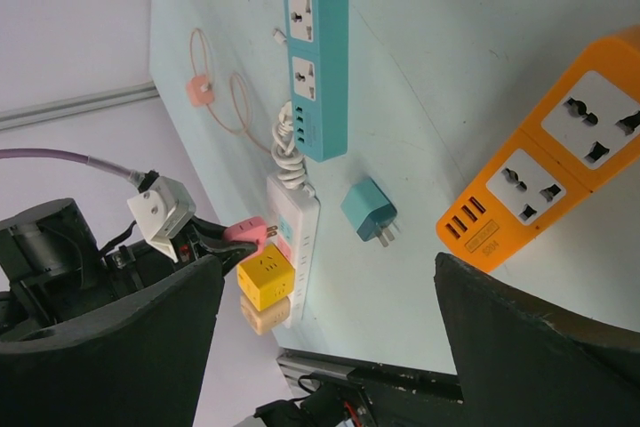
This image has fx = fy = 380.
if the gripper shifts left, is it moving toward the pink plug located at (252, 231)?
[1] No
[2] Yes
2
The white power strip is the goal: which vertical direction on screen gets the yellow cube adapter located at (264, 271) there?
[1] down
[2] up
2
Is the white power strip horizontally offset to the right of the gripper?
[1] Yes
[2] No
2
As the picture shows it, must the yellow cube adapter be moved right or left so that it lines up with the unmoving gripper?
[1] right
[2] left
1
